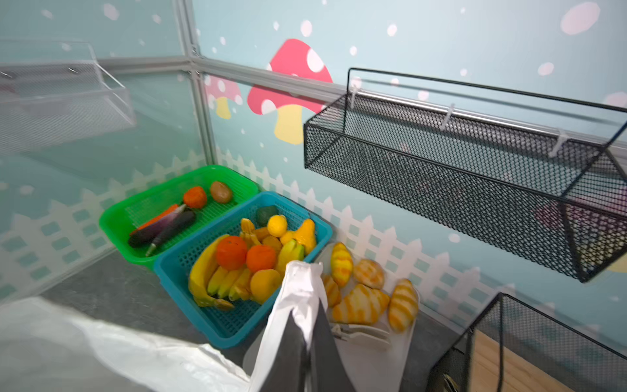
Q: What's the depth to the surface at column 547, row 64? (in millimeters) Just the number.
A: 304
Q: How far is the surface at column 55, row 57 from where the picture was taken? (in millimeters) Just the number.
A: 435
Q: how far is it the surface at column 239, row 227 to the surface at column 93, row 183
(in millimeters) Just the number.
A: 398
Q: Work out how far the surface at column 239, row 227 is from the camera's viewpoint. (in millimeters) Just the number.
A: 633
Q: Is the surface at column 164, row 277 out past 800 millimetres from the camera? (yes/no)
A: No.
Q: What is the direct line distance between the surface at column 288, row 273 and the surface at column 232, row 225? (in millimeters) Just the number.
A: 554
